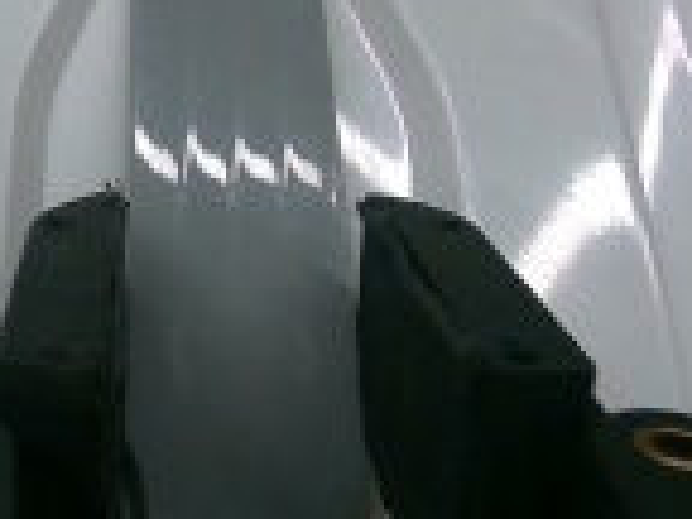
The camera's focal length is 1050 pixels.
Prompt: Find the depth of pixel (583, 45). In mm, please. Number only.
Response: 146

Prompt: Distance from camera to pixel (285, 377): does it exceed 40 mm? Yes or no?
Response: yes

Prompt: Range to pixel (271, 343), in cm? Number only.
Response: 10.5

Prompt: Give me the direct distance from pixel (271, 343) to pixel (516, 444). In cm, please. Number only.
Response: 3.5

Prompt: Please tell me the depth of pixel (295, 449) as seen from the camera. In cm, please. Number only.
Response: 10.1

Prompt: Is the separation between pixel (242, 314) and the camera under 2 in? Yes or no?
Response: no

